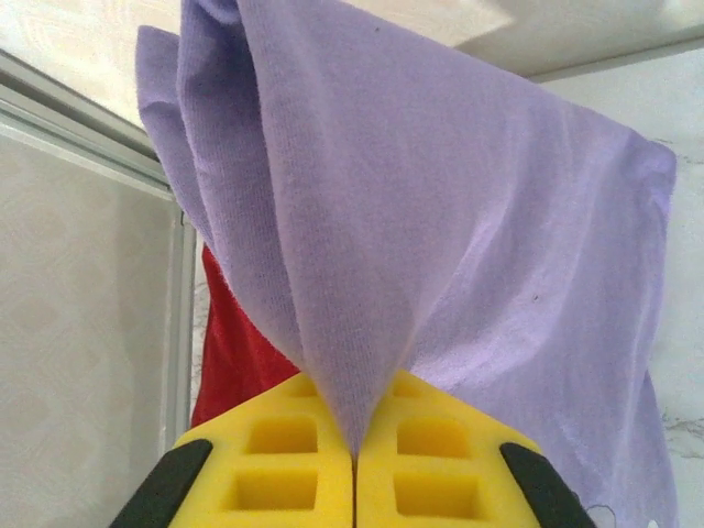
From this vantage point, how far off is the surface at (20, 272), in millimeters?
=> It's roughly 293 millimeters from the lens.
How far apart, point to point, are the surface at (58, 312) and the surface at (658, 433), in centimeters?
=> Just about 39.2 centimeters.
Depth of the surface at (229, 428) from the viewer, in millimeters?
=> Around 68 millimeters.
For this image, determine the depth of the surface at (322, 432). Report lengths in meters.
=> Roughly 0.066 meters.
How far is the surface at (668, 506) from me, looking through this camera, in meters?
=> It's roughly 0.218 meters from the lens.
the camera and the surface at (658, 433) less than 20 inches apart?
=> yes
